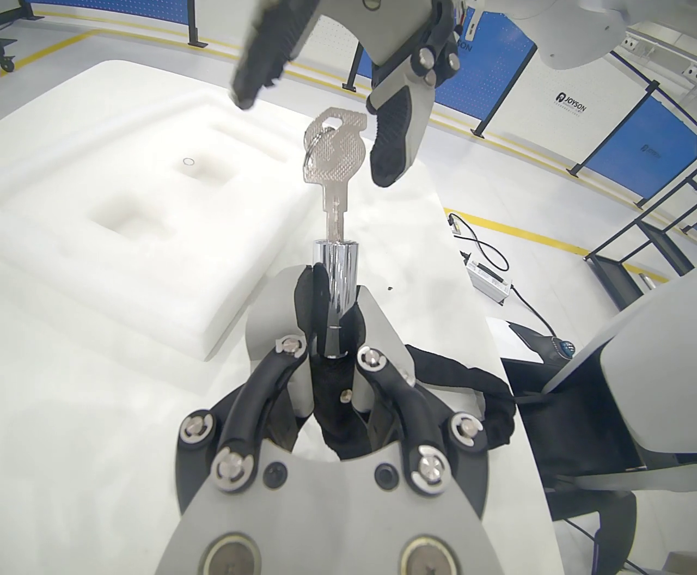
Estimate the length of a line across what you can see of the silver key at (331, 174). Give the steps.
Physical size ≈ 1.9 cm
Endpoints: (303, 173), (353, 175)
Apparent size = √((353 - 303)² + (175 - 173)²) = 50 px
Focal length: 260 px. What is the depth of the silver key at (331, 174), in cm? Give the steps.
Depth = focal length × physical size / apparent size = 260 × 1.9 / 50 = 9.9 cm
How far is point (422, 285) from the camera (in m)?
0.305
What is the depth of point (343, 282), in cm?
10.9
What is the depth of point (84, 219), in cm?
18.0
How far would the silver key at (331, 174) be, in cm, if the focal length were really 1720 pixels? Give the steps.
Depth = focal length × physical size / apparent size = 1720 × 1.9 / 50 = 65.4 cm
